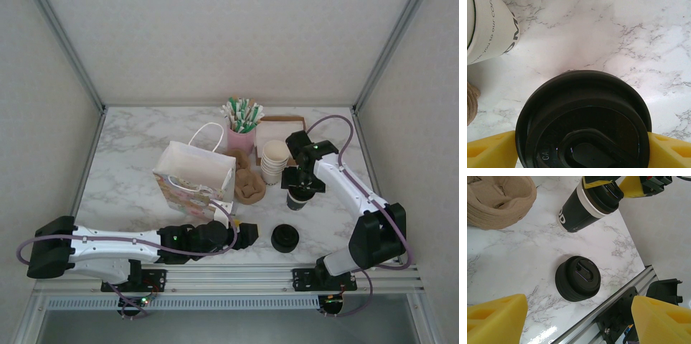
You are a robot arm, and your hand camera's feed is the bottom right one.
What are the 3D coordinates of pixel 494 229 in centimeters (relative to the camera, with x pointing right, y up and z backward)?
(-12.5, 4.5, -20.1)

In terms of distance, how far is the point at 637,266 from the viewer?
504mm

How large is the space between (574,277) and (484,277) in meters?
0.140

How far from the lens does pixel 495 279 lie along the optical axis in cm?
20.7

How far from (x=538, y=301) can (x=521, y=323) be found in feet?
0.517

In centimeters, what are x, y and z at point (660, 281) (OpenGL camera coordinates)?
(18.0, -4.8, -29.9)

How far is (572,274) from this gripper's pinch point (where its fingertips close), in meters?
0.150

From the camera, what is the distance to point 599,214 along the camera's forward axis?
0.256 metres

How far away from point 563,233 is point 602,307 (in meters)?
0.200

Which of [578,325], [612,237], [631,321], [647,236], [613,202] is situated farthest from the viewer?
[647,236]

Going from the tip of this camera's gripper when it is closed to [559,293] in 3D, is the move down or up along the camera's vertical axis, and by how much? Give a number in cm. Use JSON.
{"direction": "down", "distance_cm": 3.5}

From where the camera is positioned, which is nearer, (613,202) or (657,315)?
(657,315)

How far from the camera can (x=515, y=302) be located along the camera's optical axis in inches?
3.09

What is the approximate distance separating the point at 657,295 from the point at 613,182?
0.235m

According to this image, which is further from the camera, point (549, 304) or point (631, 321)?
point (631, 321)

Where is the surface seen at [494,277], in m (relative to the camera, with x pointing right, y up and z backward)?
(-0.129, -0.027, -0.207)

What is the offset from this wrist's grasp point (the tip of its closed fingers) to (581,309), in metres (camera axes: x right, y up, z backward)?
(0.006, -0.076, -0.194)

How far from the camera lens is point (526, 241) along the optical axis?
0.260m

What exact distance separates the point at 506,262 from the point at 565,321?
0.491 feet

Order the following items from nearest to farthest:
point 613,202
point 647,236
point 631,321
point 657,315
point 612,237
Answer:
point 657,315 → point 613,202 → point 631,321 → point 612,237 → point 647,236

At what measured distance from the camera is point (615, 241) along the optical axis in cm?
46.6

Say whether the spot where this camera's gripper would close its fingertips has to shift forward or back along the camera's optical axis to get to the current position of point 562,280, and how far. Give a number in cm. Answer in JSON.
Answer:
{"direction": "forward", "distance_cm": 15.4}

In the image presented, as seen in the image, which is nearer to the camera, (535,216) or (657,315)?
(657,315)

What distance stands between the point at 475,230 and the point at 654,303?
25.5 cm

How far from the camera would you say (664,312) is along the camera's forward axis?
0.223 ft

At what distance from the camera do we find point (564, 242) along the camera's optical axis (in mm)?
320

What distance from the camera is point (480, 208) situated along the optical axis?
0.156 m
